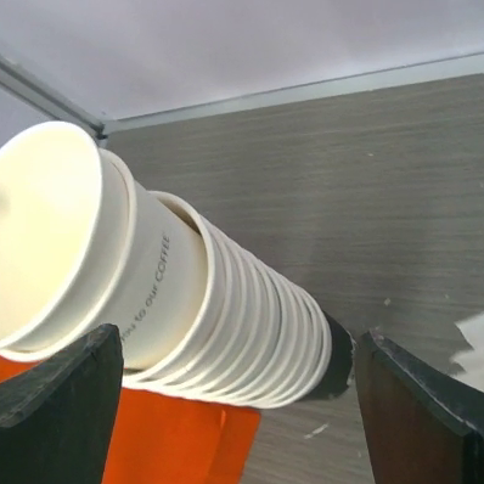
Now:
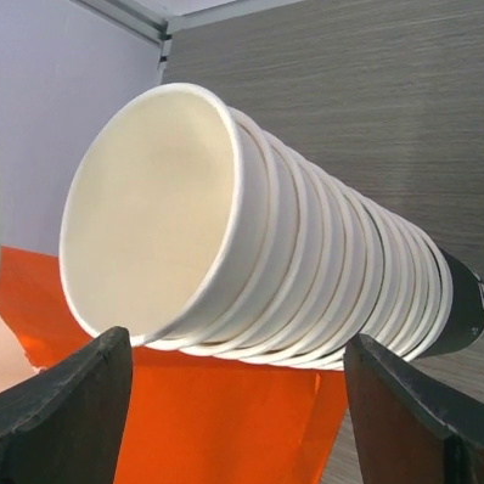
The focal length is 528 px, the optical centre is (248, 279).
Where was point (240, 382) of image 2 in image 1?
[154, 408]
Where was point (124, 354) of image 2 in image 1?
on the gripper
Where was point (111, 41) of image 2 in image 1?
hidden
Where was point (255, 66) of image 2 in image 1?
[179, 162]
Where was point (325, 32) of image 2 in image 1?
[237, 138]
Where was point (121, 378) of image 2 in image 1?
on the gripper
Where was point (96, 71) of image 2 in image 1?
hidden
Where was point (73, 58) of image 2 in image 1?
hidden
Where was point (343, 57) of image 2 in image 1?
[251, 157]
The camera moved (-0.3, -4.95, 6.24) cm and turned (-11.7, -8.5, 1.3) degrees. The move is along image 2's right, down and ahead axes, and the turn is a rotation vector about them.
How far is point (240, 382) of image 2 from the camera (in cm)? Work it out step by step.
In image 1: (154, 408)
Lens distortion: small
With the camera's turn undone = (154, 408) rotated by (11.7, 8.5, -1.3) degrees = (237, 298)
Parallax in y = 298 - 382 = -84 px
Pixels from centre = 298 - 279 = 19 px
Depth = (focal length × move down - pixels from centre × move ahead) / parallax = (528 × (-4.95) - 19 × 6.24) / (-84) = (-2613.6 - 118.56) / (-84) = -2732.16 / (-84) = 32.5 cm
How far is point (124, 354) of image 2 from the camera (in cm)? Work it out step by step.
In image 1: it moves with the camera, so can't triangulate
Depth by eye ≈ 14.4 cm
